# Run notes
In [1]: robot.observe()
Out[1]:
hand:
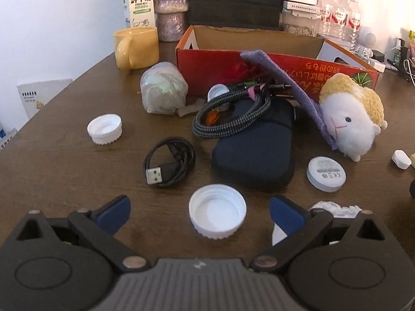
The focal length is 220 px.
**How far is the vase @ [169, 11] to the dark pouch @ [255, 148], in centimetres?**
around 55.6 cm

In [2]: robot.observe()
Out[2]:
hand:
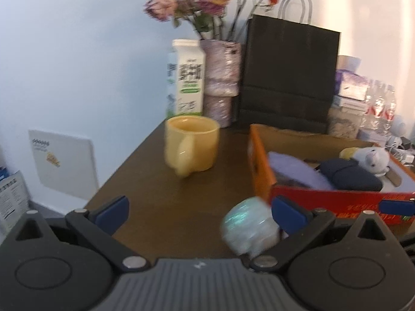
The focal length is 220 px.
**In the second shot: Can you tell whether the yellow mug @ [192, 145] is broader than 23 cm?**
no

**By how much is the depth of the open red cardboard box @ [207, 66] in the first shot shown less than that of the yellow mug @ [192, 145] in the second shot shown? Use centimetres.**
6.1 cm

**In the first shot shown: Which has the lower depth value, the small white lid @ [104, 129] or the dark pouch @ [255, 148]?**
the dark pouch

